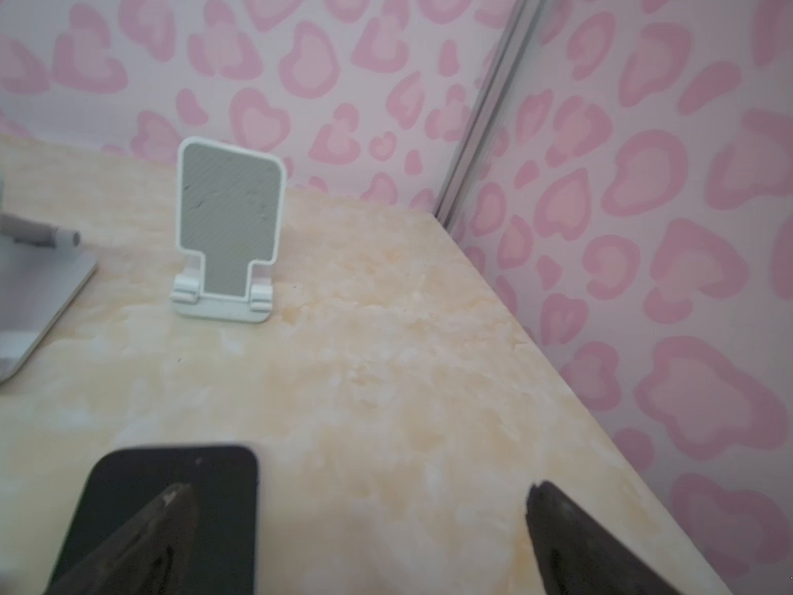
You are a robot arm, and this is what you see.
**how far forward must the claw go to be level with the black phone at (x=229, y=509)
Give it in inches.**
1.5

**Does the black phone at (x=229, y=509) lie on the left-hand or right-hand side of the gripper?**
left

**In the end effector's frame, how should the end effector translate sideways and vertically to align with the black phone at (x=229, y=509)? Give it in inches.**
left: 2.2, down: 2.2

